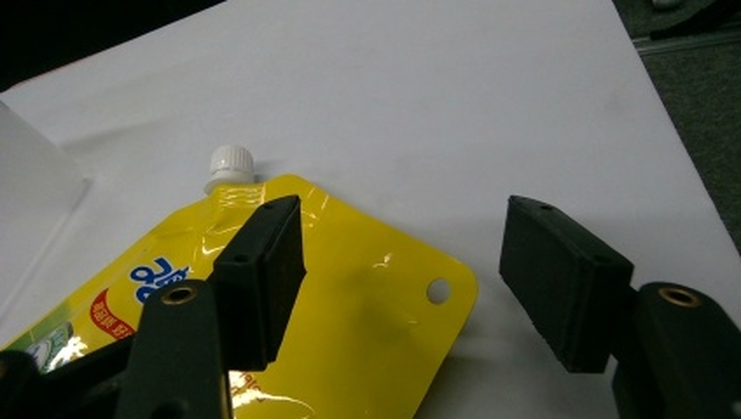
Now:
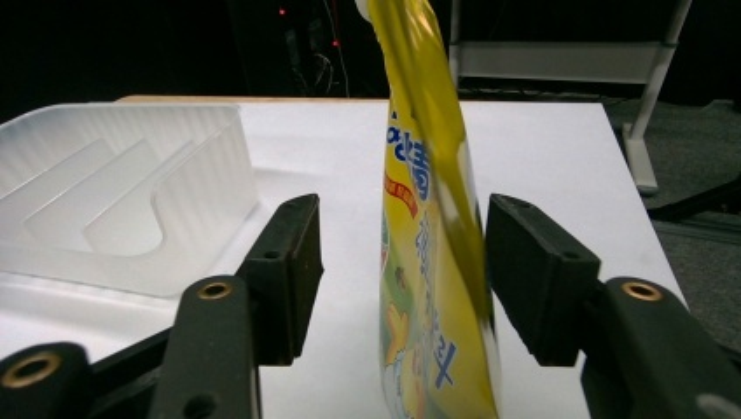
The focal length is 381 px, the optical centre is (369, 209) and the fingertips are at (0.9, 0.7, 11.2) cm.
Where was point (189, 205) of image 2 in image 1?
out of view
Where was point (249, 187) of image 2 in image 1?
[67, 170]
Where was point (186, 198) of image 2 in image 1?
out of view
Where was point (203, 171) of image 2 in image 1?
out of view
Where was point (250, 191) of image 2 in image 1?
[72, 173]
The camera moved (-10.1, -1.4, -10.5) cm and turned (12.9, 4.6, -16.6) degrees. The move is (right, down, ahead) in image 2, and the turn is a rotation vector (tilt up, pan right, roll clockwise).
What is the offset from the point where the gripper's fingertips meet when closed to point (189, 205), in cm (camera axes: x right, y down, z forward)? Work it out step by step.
Same point in image 1: out of view, so can't triangulate
Estimated depth ≈ 26.0 cm
Right of the camera = (x - centre x) · depth / focal length = (189 - 369) · 26.0 / 381 = -12.3 cm
Down from the camera = (y - centre y) · depth / focal length = (205 - 209) · 26.0 / 381 = -0.3 cm
Offset = (right, down, depth) - fingertips = (-12.3, -0.3, 26.0) - (0.9, 0.7, 11.2) = (-13.2, -1.0, 14.8) cm
Between the fingers? no
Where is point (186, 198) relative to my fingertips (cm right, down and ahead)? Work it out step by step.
Same point in image 1: out of view, so can't triangulate
Estimated depth ≈ 25.5 cm
Right of the camera ≈ -12.4 cm
Down from the camera ≈ -0.7 cm
Offset = (right, down, depth) - fingertips = (-12.4, -0.7, 25.5) - (0.9, 0.7, 11.2) = (-13.3, -1.4, 14.3) cm
Between the fingers? no
